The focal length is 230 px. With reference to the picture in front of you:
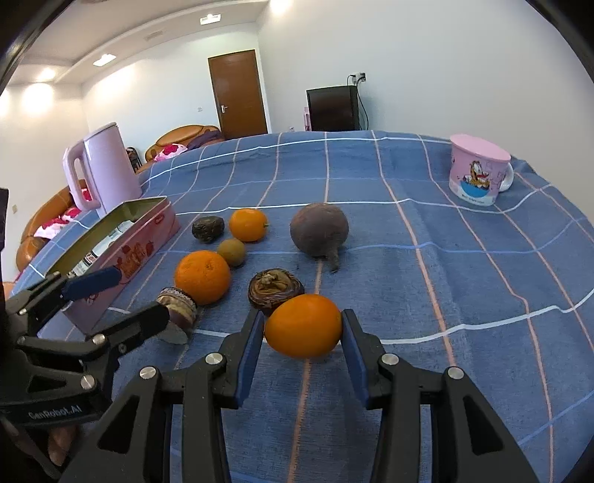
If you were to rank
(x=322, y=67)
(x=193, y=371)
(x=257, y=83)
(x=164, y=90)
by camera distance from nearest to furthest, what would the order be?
(x=193, y=371)
(x=322, y=67)
(x=164, y=90)
(x=257, y=83)

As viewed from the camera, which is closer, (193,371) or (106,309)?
(193,371)

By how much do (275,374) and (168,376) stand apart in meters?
0.07

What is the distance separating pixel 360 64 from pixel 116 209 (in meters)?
1.74

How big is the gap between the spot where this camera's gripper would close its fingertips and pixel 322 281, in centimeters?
5.4

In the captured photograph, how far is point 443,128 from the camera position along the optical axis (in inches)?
33.91

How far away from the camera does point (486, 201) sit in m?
0.24

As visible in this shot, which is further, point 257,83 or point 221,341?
point 257,83

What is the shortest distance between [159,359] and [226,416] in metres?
0.07

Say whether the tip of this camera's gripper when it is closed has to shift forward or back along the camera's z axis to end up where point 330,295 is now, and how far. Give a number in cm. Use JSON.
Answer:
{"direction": "forward", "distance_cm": 3.6}

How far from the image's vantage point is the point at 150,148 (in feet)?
9.69

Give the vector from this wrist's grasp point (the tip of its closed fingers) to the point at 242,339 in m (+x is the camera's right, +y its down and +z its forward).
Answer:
(-0.024, -0.002, -0.042)

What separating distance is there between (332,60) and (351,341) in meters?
2.19

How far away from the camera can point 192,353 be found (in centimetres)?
13.7

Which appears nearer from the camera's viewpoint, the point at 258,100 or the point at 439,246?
the point at 439,246

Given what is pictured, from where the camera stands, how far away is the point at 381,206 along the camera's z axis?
10.09 inches

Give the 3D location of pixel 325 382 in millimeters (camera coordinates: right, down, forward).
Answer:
(15, 72, 114)

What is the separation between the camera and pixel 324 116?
5.494 feet

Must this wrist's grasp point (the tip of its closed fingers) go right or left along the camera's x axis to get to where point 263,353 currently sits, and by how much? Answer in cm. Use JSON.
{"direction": "left", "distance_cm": 2.4}

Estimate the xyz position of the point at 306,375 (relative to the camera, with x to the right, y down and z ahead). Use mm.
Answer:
(4, 69, 120)

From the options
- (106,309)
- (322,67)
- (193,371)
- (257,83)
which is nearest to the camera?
(193,371)

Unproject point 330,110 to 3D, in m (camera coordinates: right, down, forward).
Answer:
(0.250, -1.160, 1.541)

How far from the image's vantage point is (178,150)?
2.84m

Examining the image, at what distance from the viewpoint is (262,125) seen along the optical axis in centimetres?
384.6

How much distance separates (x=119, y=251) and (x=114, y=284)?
0.07 meters

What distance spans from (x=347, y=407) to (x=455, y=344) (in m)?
0.08

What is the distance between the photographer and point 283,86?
8.572ft
